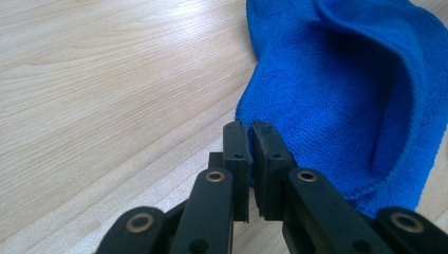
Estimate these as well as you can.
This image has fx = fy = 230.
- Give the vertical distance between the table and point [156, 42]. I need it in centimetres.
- About 0.0 cm
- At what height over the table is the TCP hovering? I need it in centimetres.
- About 2.7 cm
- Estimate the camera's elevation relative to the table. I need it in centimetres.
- About 12.7 cm
